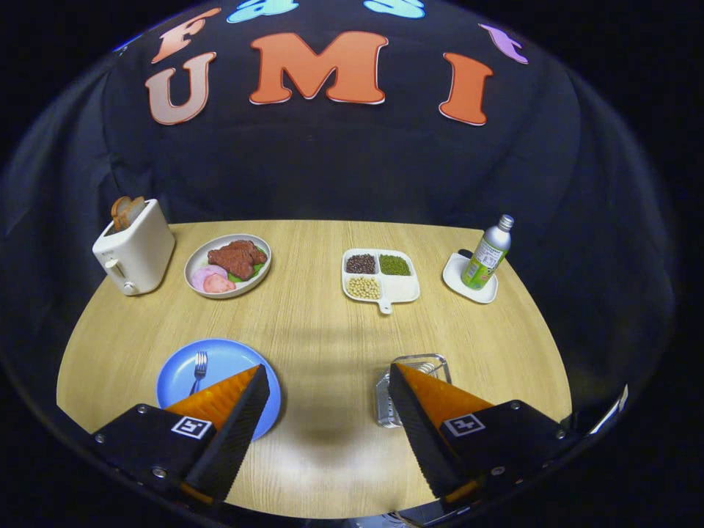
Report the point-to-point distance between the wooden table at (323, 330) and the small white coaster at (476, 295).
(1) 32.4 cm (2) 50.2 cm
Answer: 1
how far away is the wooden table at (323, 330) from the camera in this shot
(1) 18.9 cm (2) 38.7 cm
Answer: 2
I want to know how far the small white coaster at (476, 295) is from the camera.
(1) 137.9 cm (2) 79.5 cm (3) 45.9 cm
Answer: 3
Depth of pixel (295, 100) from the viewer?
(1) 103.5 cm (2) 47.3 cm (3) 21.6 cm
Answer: 2
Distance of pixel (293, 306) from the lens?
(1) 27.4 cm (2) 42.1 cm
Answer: 2
